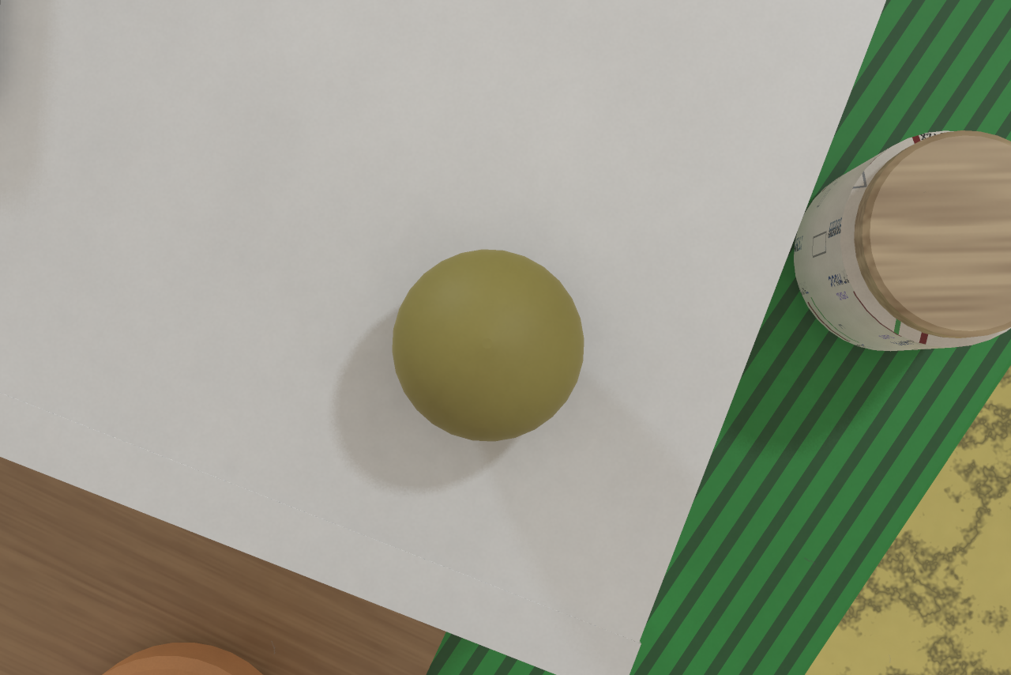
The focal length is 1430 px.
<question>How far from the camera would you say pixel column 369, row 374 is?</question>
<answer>The camera is 0.32 meters from pixel column 369, row 374.</answer>
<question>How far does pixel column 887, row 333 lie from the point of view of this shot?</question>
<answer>Somewhere near 0.50 meters.</answer>
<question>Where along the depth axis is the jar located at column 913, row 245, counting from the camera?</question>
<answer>Roughly 0.47 meters.</answer>
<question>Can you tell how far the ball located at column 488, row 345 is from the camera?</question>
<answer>Its depth is about 0.28 meters.</answer>
